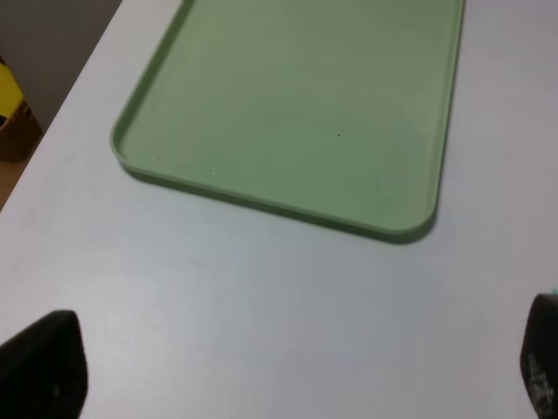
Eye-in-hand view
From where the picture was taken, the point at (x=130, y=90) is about 48 cm away.
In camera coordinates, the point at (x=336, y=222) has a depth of 41 cm.
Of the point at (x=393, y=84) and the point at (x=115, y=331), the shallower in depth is the point at (x=115, y=331).
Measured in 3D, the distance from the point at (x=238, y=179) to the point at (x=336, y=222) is 9 cm.
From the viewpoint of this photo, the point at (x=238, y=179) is 43 cm away.
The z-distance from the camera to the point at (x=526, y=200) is 42 cm.
